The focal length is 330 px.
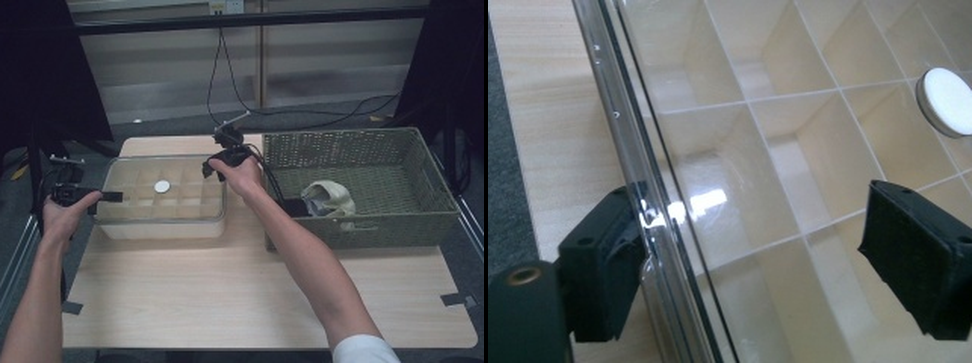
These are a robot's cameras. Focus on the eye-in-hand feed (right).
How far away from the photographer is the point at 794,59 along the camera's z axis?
0.195 m

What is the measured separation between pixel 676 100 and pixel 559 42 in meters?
0.072

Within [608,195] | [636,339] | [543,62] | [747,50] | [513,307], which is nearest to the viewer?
[513,307]

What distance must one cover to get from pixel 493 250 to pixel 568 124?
679mm

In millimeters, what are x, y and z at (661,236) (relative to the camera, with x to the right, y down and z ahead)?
(-16, 13, 77)

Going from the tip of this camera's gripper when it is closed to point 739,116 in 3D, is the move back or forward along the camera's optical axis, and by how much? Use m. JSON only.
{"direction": "forward", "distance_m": 0.042}

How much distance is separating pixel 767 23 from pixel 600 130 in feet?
0.379

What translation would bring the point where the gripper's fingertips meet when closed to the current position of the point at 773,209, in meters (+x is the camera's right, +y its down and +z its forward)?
(0.011, 0.005, 0.038)

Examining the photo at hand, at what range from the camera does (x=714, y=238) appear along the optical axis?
0.169 metres

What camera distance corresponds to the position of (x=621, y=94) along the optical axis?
9.5 cm

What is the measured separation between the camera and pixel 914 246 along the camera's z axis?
76mm

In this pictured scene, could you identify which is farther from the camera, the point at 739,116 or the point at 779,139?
the point at 779,139

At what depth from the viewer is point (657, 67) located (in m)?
0.189

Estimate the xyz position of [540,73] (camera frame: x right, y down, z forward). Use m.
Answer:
(-0.100, -0.057, 0.171)

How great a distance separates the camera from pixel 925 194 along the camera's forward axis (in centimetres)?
19.2

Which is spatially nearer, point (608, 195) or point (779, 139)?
point (608, 195)

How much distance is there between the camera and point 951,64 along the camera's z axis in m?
0.226

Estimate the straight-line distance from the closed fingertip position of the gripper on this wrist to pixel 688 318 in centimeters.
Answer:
4.6

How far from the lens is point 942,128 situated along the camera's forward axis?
0.144m

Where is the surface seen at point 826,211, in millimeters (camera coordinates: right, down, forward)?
(58, 18, 200)

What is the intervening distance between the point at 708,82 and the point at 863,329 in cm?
16.1

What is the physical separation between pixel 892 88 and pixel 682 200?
0.473 ft

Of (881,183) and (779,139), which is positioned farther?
(779,139)

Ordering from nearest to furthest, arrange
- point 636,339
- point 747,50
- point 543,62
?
point 636,339, point 543,62, point 747,50

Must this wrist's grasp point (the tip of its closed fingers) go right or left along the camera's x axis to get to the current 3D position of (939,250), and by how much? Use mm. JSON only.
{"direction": "right", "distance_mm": 35}

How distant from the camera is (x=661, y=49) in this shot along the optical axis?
0.181 meters

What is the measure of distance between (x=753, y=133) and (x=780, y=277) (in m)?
0.068
